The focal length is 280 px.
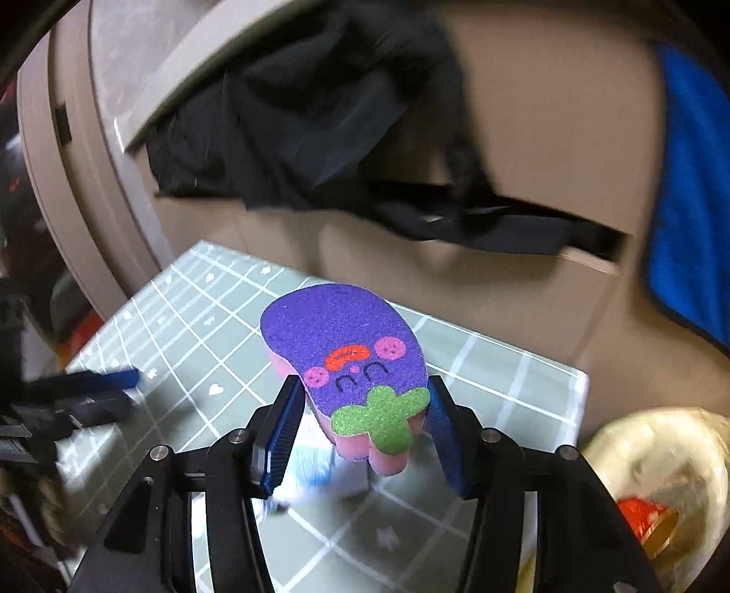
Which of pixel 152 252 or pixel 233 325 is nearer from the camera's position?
pixel 233 325

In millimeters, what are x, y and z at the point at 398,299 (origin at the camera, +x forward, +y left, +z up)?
(271, -34, 8)

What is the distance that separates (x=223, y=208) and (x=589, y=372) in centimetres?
49.4

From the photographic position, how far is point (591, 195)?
0.371 feet

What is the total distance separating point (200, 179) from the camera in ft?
1.066

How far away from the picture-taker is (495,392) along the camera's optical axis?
0.183 m

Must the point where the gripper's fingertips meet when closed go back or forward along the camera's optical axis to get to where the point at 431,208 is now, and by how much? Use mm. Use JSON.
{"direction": "forward", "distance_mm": 43}

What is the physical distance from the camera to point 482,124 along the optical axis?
129mm

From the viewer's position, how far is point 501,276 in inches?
7.44

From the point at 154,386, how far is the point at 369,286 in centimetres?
26.3

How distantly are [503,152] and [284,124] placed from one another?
0.179 m

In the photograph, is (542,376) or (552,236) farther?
(542,376)

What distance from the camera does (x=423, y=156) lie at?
0.165m

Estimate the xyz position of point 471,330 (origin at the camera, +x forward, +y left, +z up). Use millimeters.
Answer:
(233, -95, -19)

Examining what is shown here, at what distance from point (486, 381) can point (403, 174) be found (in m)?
0.164

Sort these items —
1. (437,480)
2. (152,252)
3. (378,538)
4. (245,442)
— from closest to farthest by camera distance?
(245,442) → (378,538) → (437,480) → (152,252)

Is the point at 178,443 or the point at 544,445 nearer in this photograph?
the point at 544,445

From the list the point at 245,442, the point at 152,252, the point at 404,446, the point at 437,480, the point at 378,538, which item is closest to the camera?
the point at 245,442

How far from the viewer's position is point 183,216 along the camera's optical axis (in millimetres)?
491

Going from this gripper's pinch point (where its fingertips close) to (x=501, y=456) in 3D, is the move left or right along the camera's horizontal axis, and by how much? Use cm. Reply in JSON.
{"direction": "right", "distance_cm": 3.8}

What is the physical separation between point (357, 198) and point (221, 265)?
11.87 inches

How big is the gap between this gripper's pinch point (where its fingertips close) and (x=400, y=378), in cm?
2.2

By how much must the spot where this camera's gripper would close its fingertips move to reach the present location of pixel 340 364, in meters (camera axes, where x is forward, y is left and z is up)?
(-0.010, 0.011, 0.012)

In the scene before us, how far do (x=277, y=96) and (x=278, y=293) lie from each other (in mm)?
213

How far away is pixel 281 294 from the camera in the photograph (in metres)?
0.314

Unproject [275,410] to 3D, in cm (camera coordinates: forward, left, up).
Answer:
(9.1, 3.1, -3.6)

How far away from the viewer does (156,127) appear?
1.124 ft
